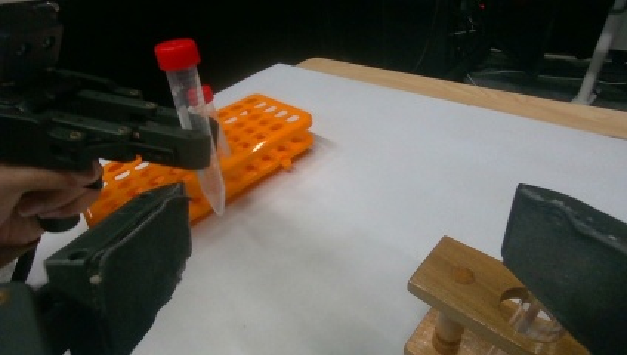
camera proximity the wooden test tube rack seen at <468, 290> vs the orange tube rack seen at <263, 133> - the wooden test tube rack
